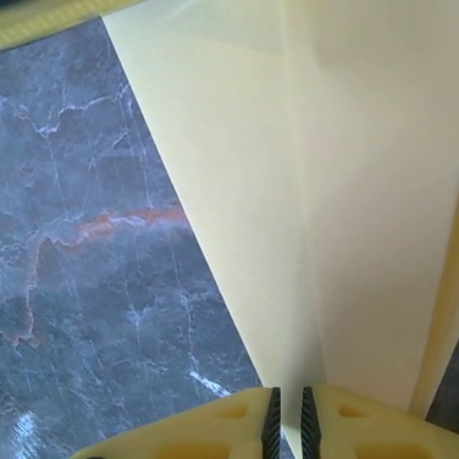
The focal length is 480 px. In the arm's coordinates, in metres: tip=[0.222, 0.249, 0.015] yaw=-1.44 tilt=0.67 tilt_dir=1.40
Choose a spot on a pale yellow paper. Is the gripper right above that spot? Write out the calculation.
Pale yellow paper: at (321, 86)
Where the gripper would land: (299, 403)
Offset right in the picture: about 0.005 m
Offset up in the picture: about 0.060 m
Picture right, in the arm's axes = (cos(yaw), sin(yaw)) = (cos(-1.44), sin(-1.44)) = (0.130, -0.991)
Picture up, in the arm's axes = (-sin(yaw), cos(yaw)) = (0.991, 0.130)
Move = offset right * picture right + offset up * picture up = 0.005 * (0.130, -0.991) + 0.060 * (0.991, 0.130) = (0.060, 0.003) m
New position = tip + move = (0.222, 0.249) + (0.060, 0.003) = (0.282, 0.252) m
Length of the move = sqrt(0.060^2 + 0.003^2) = 0.060 m
Lined up (within 0.02 m)? 0.060 >= 0.02, so no
